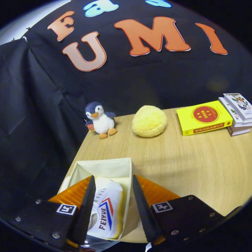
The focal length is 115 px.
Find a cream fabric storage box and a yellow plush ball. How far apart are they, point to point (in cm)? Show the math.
Cream fabric storage box: pixel (103, 167), depth ≈ 33.9 cm
Yellow plush ball: pixel (149, 121), depth ≈ 47.2 cm
Difference in the image plane ≈ 25.5 cm
Depth difference = 47.2 − 33.9 = 13.3 cm
Total distance = √(difference in the image plane² + depth difference²) = √(25.5² + 13.3²) = 28.8 cm
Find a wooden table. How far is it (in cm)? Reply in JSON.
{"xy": [199, 164], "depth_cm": 32.0}
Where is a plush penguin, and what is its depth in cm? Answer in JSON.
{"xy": [100, 120], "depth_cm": 61.5}
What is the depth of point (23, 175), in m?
0.59
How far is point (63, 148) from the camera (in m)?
1.00
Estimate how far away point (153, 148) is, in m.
0.48
